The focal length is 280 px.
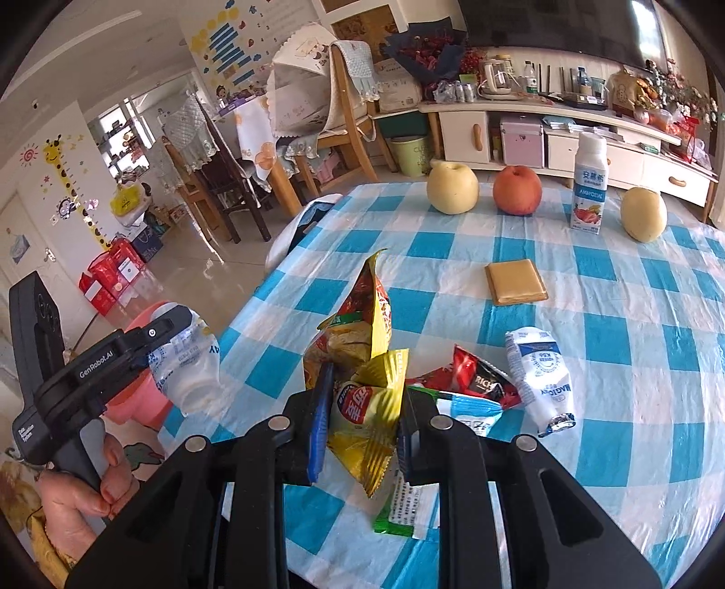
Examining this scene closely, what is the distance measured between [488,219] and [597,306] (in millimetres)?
204

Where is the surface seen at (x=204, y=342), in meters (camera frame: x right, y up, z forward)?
(-0.116, -0.031, 0.177)

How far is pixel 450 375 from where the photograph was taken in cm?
20.1

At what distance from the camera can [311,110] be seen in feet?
4.008

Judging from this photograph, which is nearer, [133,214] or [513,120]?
[513,120]

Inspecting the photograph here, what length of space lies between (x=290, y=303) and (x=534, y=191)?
370 millimetres

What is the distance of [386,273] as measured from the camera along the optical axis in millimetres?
346

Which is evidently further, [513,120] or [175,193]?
[175,193]

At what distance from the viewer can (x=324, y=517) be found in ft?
0.556

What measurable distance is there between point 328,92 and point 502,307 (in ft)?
4.542

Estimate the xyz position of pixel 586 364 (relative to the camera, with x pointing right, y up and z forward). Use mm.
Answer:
(199, -58, 187)

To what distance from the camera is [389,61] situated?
116.4 cm

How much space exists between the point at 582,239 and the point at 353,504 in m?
0.399

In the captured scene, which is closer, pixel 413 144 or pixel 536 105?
pixel 536 105

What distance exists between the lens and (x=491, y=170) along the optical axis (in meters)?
1.344

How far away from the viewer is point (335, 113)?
3.837 feet

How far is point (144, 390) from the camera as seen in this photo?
26.0 cm
